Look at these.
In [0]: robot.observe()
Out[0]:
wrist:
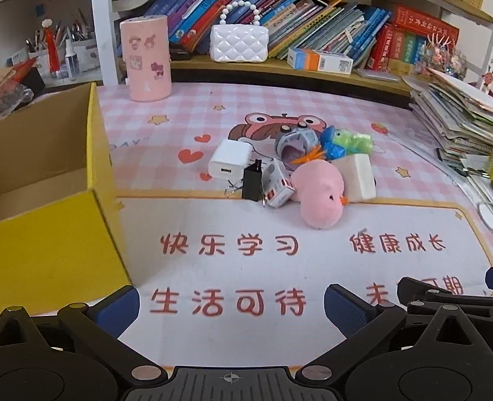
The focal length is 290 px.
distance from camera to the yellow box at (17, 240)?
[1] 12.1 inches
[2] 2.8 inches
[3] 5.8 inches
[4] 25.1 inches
3
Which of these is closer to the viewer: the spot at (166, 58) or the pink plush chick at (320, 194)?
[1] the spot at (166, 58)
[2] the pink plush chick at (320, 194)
2
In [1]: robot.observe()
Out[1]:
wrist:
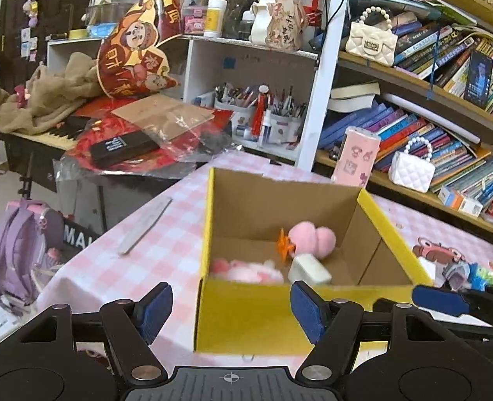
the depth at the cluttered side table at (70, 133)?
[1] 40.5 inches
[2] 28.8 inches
2
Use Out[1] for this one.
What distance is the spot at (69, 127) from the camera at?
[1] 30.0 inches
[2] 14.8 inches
1
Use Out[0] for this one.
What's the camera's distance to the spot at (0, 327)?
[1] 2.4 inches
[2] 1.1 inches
1
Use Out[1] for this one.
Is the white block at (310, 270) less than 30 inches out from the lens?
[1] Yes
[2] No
1
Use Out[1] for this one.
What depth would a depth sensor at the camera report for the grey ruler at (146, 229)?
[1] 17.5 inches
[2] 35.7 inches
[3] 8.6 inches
1
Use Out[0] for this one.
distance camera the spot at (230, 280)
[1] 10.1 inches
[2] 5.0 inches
1
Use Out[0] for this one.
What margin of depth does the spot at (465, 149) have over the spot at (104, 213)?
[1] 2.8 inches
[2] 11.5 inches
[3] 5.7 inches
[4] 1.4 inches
2
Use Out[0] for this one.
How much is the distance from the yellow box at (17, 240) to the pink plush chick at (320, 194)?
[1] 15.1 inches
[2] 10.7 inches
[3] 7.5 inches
2
